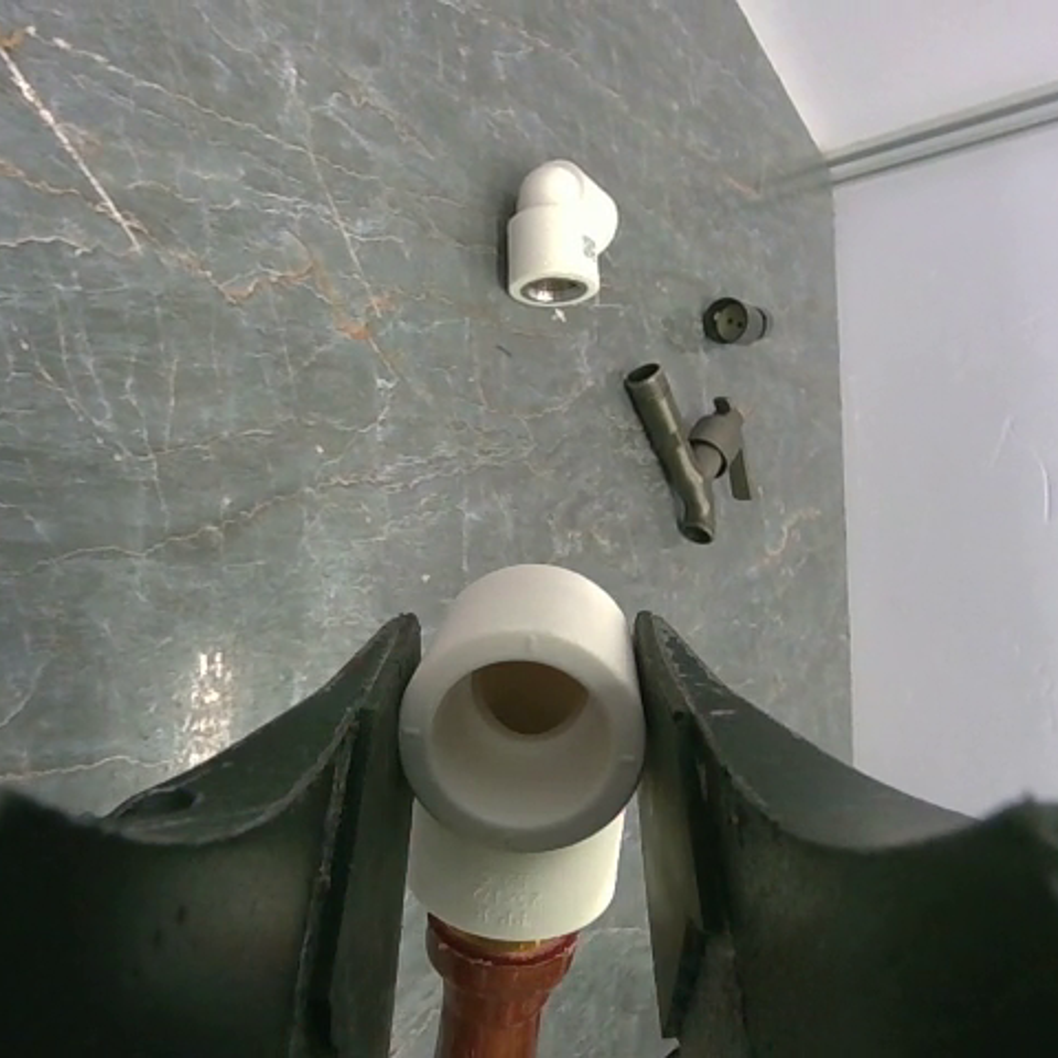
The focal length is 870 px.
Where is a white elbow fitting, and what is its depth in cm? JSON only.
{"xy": [563, 225], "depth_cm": 34.3}
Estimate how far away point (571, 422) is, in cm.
39.9
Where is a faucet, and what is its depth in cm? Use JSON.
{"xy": [695, 457], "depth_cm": 47.5}
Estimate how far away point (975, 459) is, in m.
0.786
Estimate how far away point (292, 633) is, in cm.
25.5
